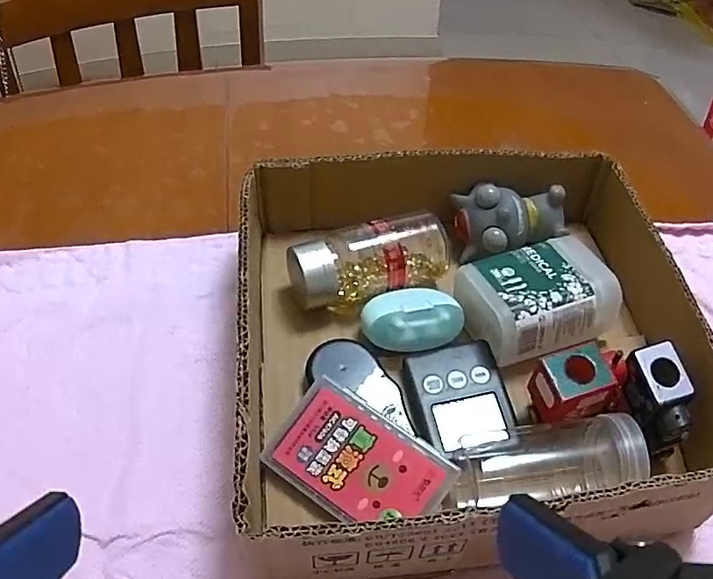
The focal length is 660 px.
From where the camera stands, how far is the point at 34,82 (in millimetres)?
1820

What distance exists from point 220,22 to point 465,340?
2.03 meters

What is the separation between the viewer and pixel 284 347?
15.25 inches

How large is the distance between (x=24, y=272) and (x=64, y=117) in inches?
8.46

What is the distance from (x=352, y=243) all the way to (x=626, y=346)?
18.7cm

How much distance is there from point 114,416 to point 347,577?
0.17m

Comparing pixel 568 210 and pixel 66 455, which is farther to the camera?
pixel 568 210

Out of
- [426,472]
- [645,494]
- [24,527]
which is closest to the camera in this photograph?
[24,527]

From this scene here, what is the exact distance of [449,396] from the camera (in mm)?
352

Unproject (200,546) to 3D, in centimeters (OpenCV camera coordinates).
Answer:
(-8.0, 13.3, 31.4)

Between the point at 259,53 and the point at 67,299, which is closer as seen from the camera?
the point at 67,299

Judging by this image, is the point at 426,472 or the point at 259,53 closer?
the point at 426,472

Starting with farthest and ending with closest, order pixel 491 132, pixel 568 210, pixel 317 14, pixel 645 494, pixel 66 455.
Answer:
pixel 317 14, pixel 491 132, pixel 568 210, pixel 66 455, pixel 645 494

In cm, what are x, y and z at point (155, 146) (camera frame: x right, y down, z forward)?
(-17.3, -12.8, 54.6)

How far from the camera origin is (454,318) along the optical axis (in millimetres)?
373

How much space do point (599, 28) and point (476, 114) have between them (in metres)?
2.48

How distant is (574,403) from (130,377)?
10.18 inches

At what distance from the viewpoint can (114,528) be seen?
1.034 feet

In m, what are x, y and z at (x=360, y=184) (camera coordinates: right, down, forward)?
(0.003, -0.070, 0.436)

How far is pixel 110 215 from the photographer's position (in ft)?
1.58

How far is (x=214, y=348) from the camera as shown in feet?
1.31

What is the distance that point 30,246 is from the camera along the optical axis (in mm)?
458

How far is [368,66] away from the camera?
653 mm
